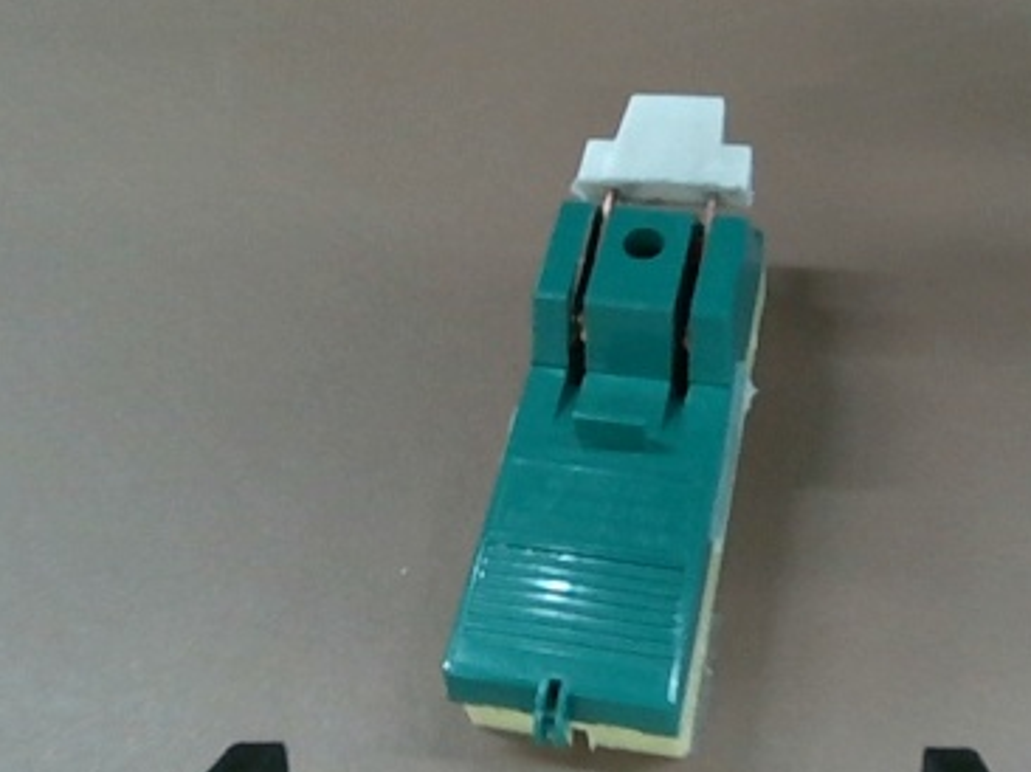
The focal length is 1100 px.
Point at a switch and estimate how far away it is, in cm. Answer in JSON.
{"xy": [609, 471], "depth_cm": 21.6}
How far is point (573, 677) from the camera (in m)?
0.194
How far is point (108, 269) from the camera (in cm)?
29.6
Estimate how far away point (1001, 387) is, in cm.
26.0
